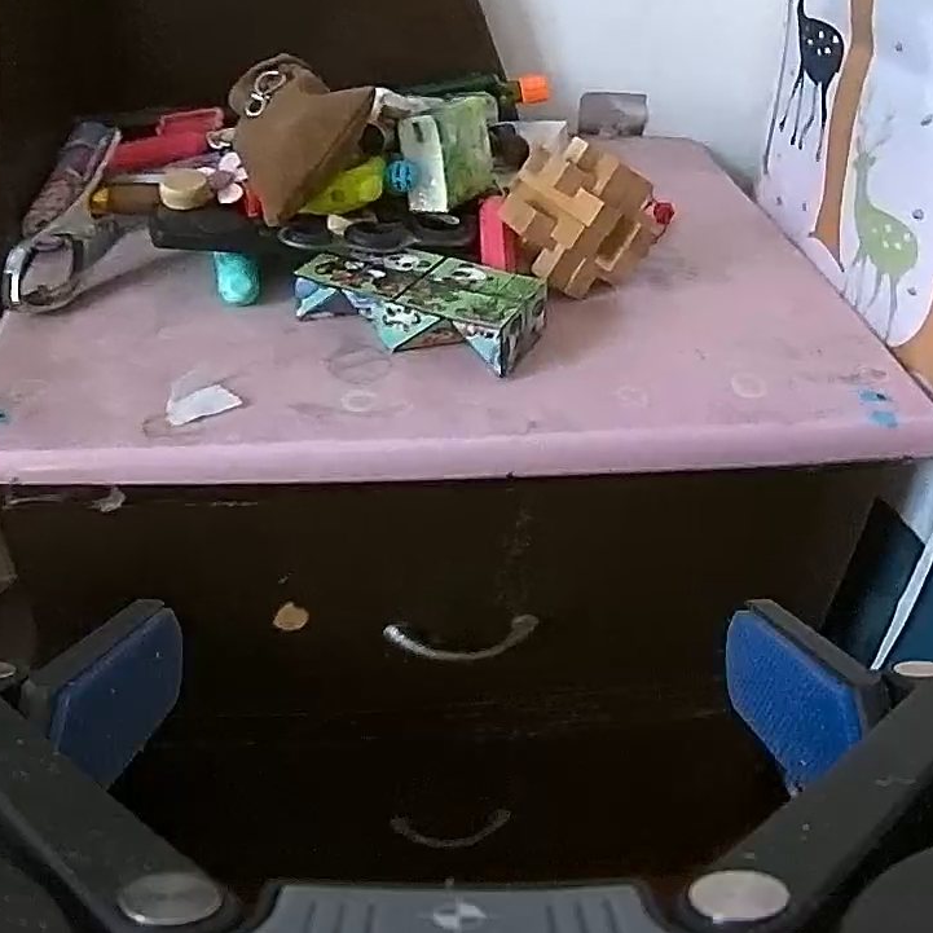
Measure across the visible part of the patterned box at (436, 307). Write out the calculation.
Real size ≈ 11.9 cm
Edges: (295, 276), (541, 331)
Apparent size = √((541 - 295)² + (331 - 276)²) = 252 px
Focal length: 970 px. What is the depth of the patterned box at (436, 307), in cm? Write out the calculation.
Distance from the camera = focal length × real size / apparent size = 970 × 11.9 / 252 = 45.8 cm
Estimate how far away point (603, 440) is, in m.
0.408
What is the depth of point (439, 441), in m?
0.398
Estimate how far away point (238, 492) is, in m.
0.400
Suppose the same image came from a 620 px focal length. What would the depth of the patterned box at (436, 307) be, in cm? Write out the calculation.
Distance from the camera = focal length × real size / apparent size = 620 × 11.9 / 252 = 29.3 cm
